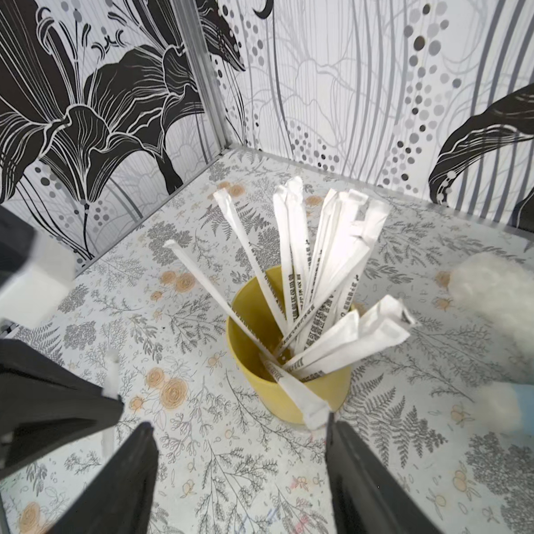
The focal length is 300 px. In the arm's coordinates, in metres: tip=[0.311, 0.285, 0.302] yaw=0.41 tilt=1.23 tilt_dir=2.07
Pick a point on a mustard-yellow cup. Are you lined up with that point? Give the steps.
Mustard-yellow cup: at (244, 306)
Where the gripper would land if lowered vertically: (310, 528)
Gap right in the image ≈ -0.034 m
Gap up in the image ≈ 0.154 m
Image right, in the arm's axes = (cos(yaw), sin(yaw)) = (cos(0.41), sin(0.41)) = (0.917, 0.399)
Image up, in the arm's axes = (-sin(yaw), cos(yaw)) = (-0.399, 0.917)
Move = gap right × image right + gap up × image up = -0.034 × (0.917, 0.399) + 0.154 × (-0.399, 0.917) = (-0.093, 0.128) m
Target = tip + move = (0.311, 0.285) + (-0.093, 0.128) = (0.218, 0.413) m
Length of the move = √((-0.093)² + 0.128²) = 0.158 m
Lined up (within 0.02 m)? 0.158 ≥ 0.02, so no
